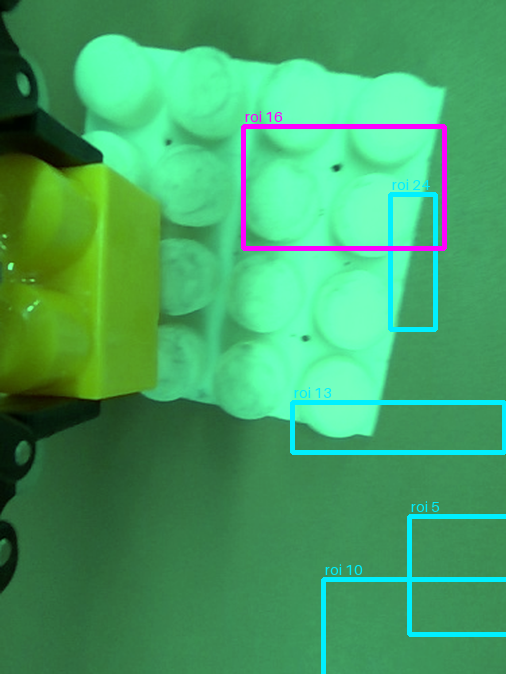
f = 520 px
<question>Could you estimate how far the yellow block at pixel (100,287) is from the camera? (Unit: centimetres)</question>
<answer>14.0 cm</answer>
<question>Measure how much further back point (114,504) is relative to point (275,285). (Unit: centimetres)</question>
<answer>5.2 cm</answer>
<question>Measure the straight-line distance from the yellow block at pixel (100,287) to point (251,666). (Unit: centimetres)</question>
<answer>18.6 cm</answer>
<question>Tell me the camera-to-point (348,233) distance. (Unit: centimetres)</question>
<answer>17.2 cm</answer>
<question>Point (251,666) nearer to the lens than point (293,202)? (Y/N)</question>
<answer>N</answer>
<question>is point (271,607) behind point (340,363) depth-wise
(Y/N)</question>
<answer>Y</answer>
